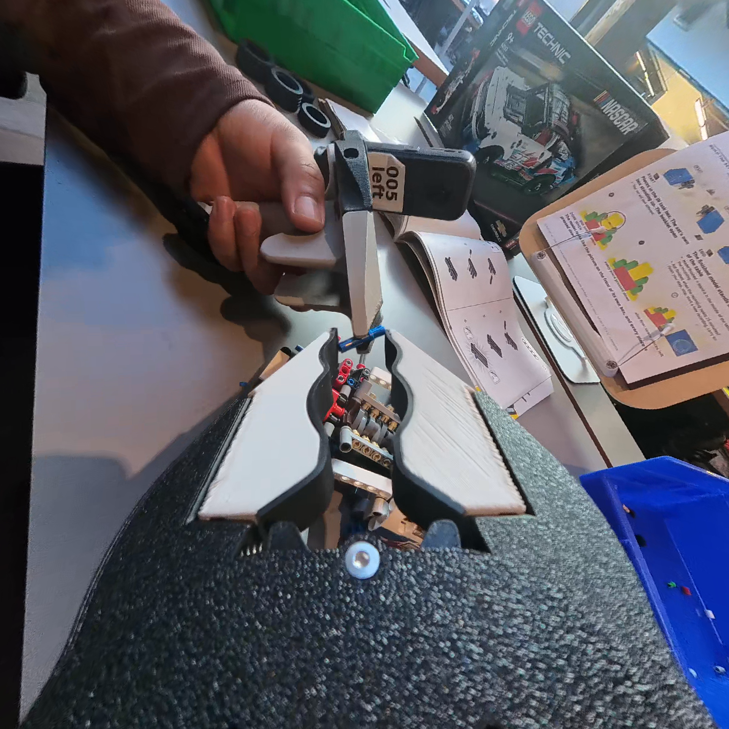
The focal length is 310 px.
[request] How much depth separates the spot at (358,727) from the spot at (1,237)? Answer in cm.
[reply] 18.3
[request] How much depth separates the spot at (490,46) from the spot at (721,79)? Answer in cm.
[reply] 373.4
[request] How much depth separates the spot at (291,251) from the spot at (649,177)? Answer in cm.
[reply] 28.8
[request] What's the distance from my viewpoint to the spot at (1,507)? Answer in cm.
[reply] 12.7
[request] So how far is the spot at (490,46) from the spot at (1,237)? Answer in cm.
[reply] 87.6
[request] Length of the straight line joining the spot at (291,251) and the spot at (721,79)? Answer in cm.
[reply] 776.1
